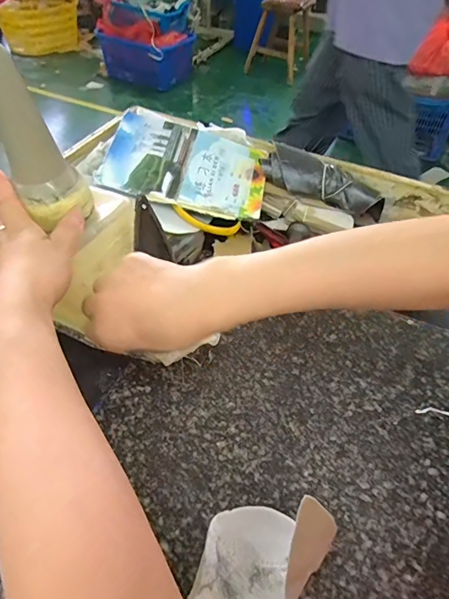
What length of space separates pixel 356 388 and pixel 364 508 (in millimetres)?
112

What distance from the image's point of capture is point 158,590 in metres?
0.167

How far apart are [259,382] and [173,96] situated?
7.740 ft

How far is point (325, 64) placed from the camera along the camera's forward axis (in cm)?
136.1

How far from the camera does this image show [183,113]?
2370 mm

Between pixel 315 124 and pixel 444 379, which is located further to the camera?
pixel 315 124

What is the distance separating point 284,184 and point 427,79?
179.3cm

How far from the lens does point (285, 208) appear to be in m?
0.565

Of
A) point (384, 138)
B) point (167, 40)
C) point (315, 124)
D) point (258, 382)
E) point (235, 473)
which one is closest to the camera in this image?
point (235, 473)

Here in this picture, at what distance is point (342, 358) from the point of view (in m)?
0.431

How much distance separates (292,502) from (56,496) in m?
0.223

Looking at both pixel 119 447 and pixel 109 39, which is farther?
pixel 109 39

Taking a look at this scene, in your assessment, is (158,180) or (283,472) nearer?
(283,472)

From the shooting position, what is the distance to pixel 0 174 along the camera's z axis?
13.72 inches

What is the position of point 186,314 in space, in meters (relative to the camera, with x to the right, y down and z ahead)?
(-0.026, 0.011, 0.283)

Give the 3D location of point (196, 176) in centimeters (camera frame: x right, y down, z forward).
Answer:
(-3.7, -16.1, 53.8)

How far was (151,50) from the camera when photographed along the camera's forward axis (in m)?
2.288

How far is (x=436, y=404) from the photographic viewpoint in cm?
39.9

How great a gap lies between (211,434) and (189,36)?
102.61 inches

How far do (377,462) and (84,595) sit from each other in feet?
0.931

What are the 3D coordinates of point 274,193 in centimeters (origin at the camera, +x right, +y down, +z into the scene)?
(6.8, -14.4, 55.7)

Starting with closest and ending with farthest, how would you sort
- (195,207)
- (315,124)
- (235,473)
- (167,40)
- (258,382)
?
1. (235,473)
2. (258,382)
3. (195,207)
4. (315,124)
5. (167,40)

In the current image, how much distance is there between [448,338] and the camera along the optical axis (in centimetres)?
45.3
